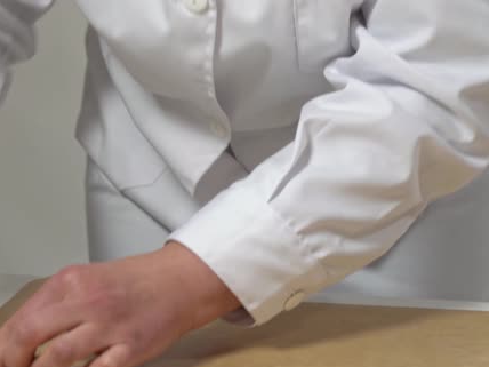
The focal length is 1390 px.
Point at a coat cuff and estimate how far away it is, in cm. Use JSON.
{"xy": [253, 254], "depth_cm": 102.8}
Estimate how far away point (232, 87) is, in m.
1.15
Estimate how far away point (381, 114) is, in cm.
101.4
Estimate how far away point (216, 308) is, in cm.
104.1
